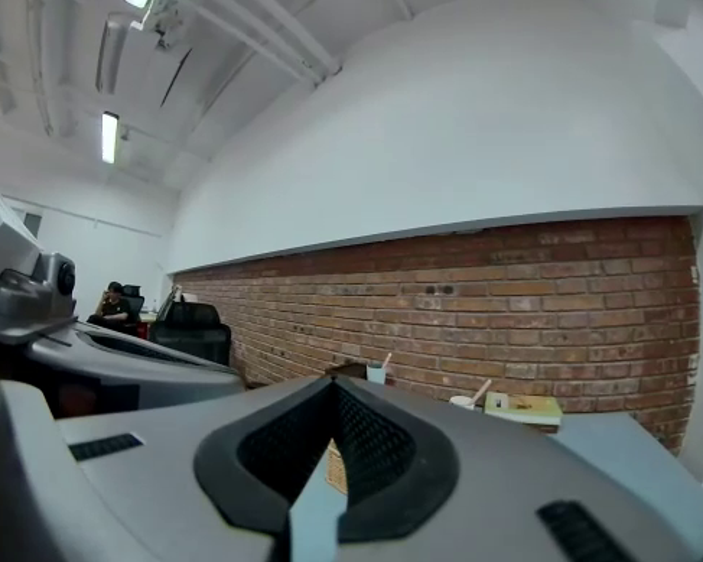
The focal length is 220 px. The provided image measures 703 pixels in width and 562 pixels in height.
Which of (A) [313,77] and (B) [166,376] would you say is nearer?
(B) [166,376]

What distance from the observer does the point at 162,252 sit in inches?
131.94

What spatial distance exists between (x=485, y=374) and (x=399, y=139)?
1035 mm

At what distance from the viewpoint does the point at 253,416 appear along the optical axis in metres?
0.064

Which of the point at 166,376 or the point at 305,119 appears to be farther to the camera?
the point at 305,119

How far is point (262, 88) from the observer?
1583mm

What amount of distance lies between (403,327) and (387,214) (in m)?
0.479

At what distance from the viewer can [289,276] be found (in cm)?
138.0

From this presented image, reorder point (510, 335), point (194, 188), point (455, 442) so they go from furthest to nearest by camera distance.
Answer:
point (194, 188), point (510, 335), point (455, 442)

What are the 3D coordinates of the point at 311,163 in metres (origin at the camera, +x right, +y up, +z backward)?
(-0.240, 0.708, -1.206)

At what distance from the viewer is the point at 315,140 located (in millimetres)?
1219

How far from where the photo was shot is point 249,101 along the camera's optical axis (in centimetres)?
172.9

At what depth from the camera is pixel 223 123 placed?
1.994m

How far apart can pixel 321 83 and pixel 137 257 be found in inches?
165.56

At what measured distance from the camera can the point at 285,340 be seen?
1.328 meters

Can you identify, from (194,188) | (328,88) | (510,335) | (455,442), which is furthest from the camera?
(194,188)

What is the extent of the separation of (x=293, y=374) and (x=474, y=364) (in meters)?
0.989

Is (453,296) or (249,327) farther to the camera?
(249,327)

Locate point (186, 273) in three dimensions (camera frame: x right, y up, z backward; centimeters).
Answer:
(-250.5, 9.5, -283.4)

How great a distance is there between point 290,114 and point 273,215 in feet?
3.031

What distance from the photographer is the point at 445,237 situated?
86.1 cm

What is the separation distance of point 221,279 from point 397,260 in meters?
1.834

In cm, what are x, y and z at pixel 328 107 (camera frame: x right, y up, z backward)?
(-14.0, 114.1, -120.0)
